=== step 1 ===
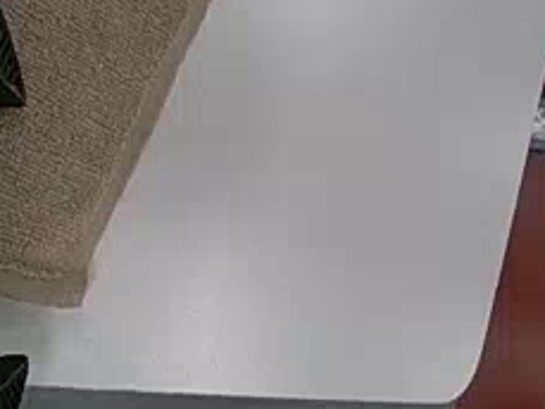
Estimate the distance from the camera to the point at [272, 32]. Approximately 0.254 metres.
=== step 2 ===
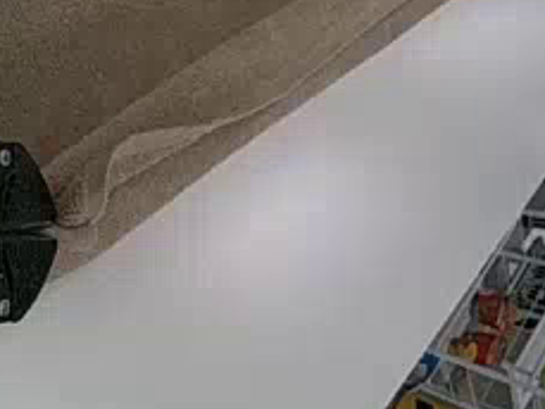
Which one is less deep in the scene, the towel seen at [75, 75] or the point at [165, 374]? The towel seen at [75, 75].
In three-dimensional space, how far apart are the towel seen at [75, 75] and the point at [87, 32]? Approximately 0.024 metres.
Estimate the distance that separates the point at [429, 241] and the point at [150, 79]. Approximately 0.397 metres.
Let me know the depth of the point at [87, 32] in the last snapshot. Approximately 0.274 metres.
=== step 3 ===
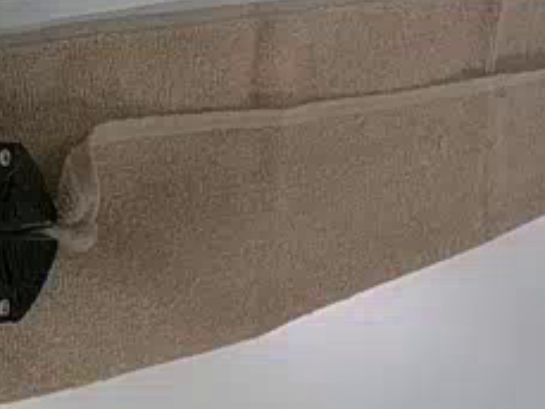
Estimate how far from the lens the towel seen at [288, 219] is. Approximately 0.315 metres.
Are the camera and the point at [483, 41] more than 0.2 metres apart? Yes.
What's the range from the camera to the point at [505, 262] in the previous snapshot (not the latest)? Approximately 2.455 metres.
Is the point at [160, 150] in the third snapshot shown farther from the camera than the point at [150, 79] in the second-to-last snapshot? No.
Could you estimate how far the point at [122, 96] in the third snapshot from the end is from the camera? Approximately 0.202 metres.
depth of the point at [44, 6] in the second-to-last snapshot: Approximately 0.256 metres.
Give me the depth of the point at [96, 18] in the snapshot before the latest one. Approximately 0.276 metres.
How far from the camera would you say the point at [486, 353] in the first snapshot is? Approximately 2.094 metres.
